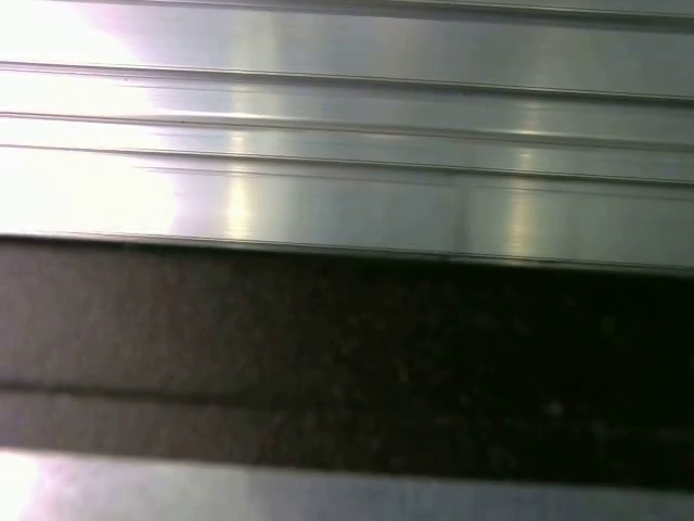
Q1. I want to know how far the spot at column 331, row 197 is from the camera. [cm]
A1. It's about 20 cm away.

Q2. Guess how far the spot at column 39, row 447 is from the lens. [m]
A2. Close to 0.18 m.

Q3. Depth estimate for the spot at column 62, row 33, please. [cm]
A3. Around 20 cm.

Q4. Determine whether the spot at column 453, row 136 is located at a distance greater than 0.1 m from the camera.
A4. Yes.

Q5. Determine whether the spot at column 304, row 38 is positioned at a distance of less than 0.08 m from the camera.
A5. No.

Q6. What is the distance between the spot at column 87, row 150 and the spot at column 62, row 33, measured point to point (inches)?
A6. Just about 2 in.

